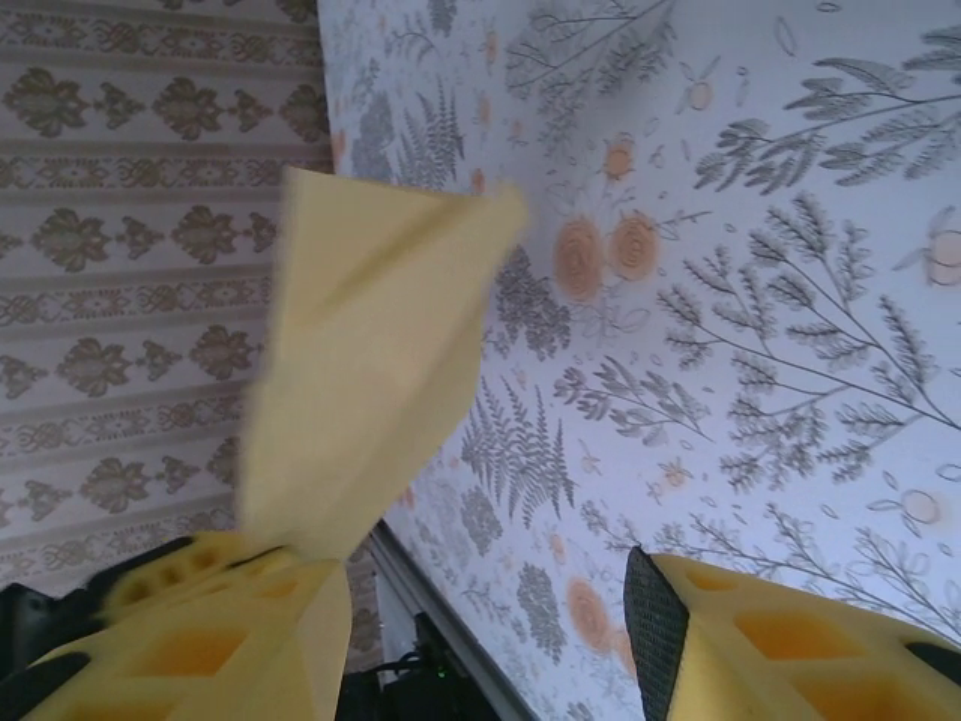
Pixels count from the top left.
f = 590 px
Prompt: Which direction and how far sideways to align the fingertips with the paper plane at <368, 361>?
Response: Left 0.040 meters

